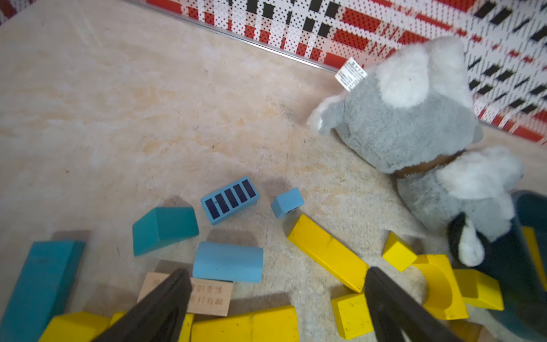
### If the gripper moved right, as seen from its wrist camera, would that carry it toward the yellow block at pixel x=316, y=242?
yes

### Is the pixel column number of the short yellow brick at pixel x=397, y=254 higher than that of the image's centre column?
yes

